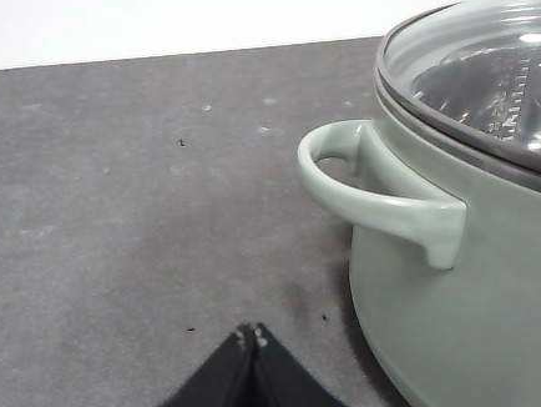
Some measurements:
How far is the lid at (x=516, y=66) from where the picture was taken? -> 30.2 cm.
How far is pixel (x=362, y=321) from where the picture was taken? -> 27.2 cm.
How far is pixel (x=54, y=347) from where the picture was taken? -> 29.1 cm.
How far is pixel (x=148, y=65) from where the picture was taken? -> 69.7 cm.
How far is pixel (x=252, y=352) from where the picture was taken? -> 11.2 cm.
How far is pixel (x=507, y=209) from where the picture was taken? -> 16.3 cm.
